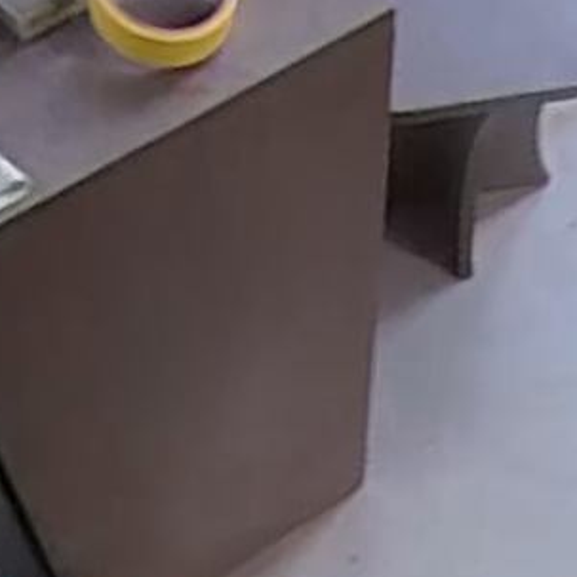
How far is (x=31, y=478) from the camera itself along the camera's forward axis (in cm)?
112.4

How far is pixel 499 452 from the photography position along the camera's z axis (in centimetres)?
153.4

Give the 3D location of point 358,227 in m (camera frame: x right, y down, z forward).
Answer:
(0.059, -0.051, 1.133)

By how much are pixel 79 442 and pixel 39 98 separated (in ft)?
1.17

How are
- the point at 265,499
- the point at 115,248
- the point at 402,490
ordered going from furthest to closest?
the point at 402,490
the point at 265,499
the point at 115,248

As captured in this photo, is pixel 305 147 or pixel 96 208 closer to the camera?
pixel 96 208

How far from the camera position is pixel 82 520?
1208mm

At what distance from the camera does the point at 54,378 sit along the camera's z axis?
1029mm

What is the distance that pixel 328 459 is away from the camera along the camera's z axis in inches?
54.93

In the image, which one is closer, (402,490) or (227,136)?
(227,136)

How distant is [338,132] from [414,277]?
0.68m

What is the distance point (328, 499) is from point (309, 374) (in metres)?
0.23

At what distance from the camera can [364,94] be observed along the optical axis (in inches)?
38.14

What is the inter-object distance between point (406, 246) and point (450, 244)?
0.06 metres

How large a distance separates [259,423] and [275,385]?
0.04m

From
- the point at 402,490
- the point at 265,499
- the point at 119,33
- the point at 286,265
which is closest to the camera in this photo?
the point at 119,33

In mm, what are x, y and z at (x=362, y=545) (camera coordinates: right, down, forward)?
(83, 286, 1471)

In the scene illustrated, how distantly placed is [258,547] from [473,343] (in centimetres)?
39.3

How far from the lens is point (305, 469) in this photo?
1.37 m

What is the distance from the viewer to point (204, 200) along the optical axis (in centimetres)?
96.7

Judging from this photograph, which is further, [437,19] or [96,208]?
[437,19]

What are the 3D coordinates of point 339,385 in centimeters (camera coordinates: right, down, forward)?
(5.1, 9.6, 132.1)

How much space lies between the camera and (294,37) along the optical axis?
2.922ft
